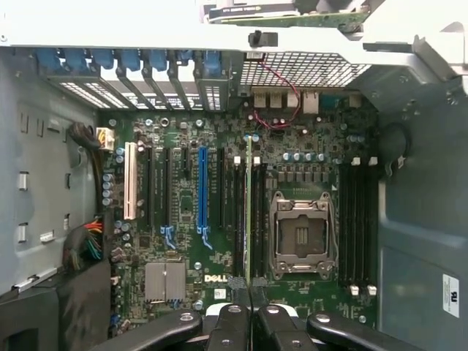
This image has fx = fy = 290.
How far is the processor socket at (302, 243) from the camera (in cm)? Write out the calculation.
Physical span ≈ 8.3 cm
Edge pixels: (302, 272), (303, 200)
Apparent span = √((303 − 302)² + (272 − 200)²) = 72 px
Distance = focal length × physical span ÷ apparent span = 290 × 8.3 ÷ 72 = 33.4 cm
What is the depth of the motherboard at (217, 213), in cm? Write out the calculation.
Physical span ≈ 30.4 cm
Edge pixels: (115, 216), (375, 209)
Apparent span = √((375 − 115)² + (216 − 209)²) = 260 px
Distance = focal length × physical span ÷ apparent span = 290 × 30.4 ÷ 260 = 33.9 cm
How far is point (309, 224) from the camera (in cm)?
33.5
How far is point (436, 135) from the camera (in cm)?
24.7
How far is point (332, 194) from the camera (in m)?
0.34
